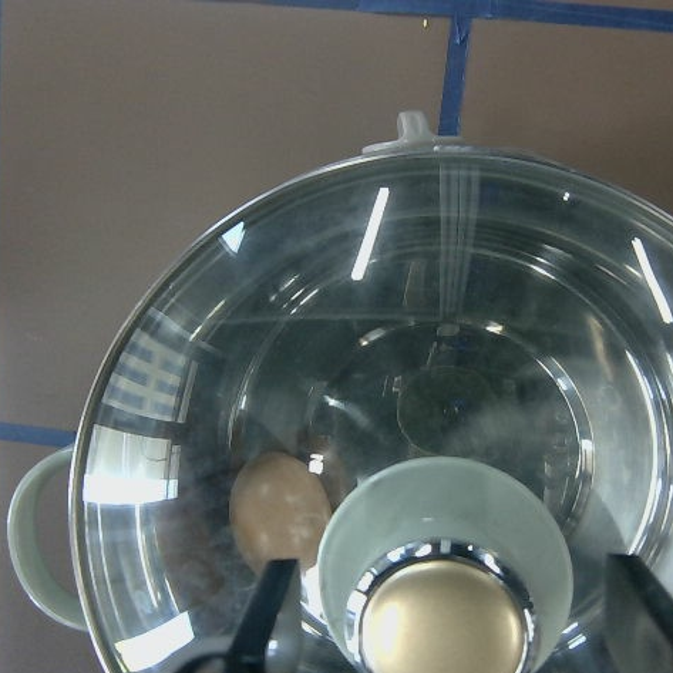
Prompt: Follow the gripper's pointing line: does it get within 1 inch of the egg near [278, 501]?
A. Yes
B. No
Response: B. No

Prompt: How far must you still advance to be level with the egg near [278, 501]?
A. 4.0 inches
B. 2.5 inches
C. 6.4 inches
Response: A. 4.0 inches

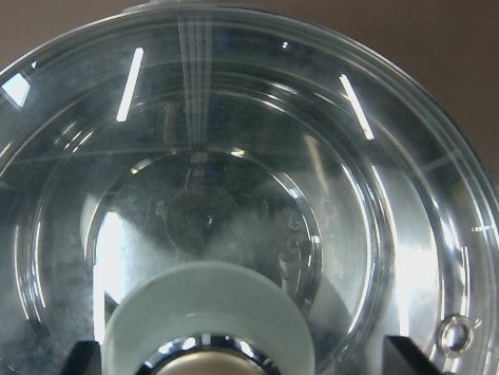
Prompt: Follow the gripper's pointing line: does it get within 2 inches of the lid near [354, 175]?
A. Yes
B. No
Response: B. No

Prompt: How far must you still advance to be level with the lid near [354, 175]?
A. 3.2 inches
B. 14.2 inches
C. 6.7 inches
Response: A. 3.2 inches

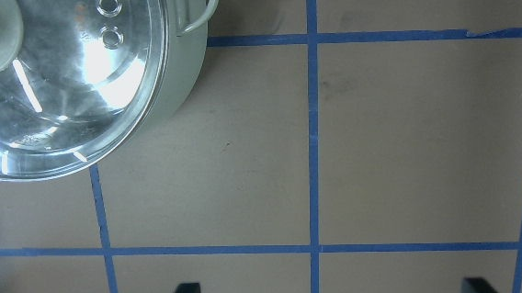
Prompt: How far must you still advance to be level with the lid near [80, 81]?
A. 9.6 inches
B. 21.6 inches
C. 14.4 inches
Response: A. 9.6 inches

